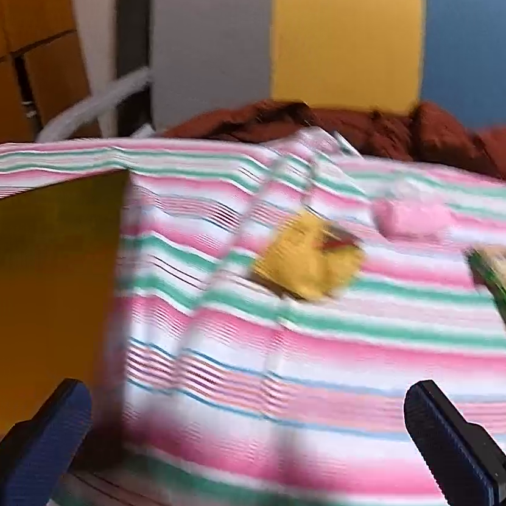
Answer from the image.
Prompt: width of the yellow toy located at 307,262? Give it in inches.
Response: 2.6 in

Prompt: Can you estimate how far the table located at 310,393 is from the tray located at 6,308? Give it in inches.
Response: 10.9 in

